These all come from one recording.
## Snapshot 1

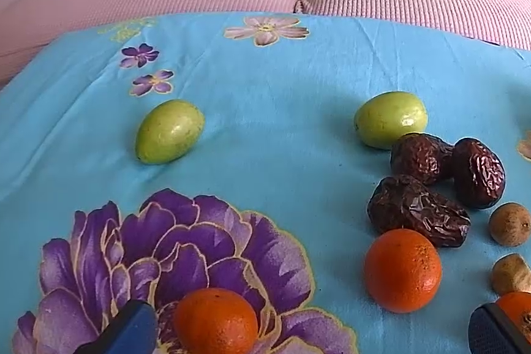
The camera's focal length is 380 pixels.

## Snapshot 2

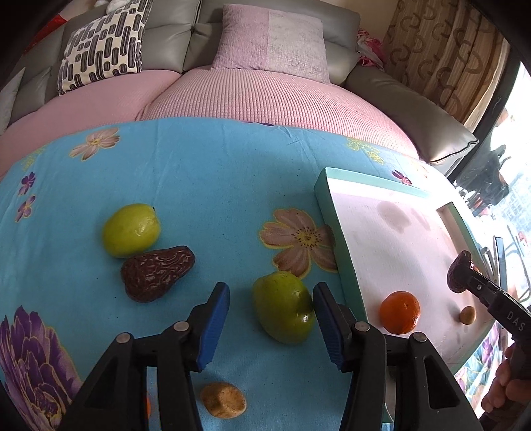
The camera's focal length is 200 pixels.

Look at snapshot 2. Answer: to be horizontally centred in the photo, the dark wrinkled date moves right.
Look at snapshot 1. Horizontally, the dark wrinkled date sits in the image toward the right.
